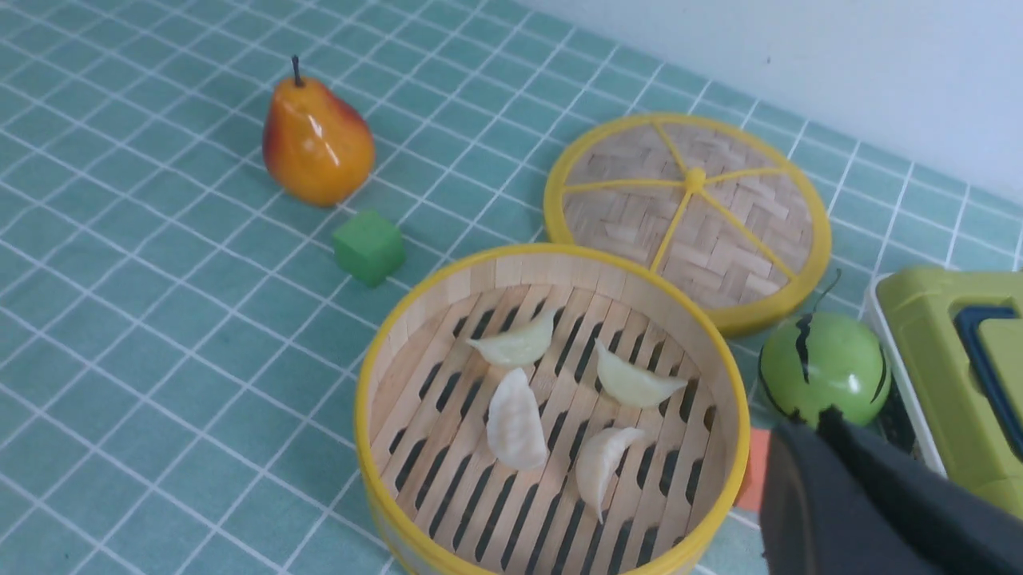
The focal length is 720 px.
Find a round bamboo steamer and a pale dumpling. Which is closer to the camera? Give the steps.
Round bamboo steamer: at (474, 517), depth ≈ 40.6 cm
Pale dumpling: at (513, 348), depth ≈ 45.2 cm
Compare the depths: 40.6 < 45.2
Answer: round bamboo steamer
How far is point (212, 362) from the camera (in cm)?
49.5
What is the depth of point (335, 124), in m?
0.526
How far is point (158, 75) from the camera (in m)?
0.682
